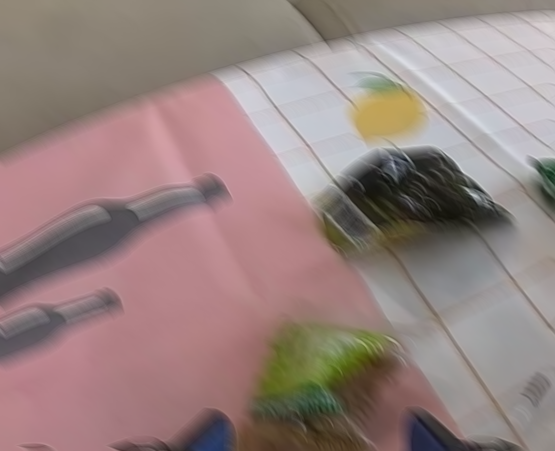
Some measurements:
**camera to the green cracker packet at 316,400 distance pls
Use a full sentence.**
The depth of the green cracker packet at 316,400 is 6.5 inches.

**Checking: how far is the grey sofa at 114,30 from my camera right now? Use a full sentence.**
The distance from the camera to the grey sofa at 114,30 is 17.9 inches.

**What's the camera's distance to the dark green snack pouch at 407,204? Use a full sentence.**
From the viewpoint of this photo, the dark green snack pouch at 407,204 is 9.4 inches away.

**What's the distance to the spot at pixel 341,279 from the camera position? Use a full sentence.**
The distance from the camera to the spot at pixel 341,279 comes out to 9.5 inches.

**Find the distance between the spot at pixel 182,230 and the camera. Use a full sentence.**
The distance between the lens and the spot at pixel 182,230 is 10.6 inches.

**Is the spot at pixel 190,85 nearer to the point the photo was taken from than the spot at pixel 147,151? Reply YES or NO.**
NO.

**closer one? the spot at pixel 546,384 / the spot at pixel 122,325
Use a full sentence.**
In the comparison between the spot at pixel 546,384 and the spot at pixel 122,325, the closer to the camera is the spot at pixel 546,384.

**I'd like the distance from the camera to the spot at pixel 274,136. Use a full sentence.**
The distance from the camera to the spot at pixel 274,136 is 12.6 inches.

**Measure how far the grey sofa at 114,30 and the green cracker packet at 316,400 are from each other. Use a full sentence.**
A string stretched from the grey sofa at 114,30 to the green cracker packet at 316,400 would measure 16.8 inches.

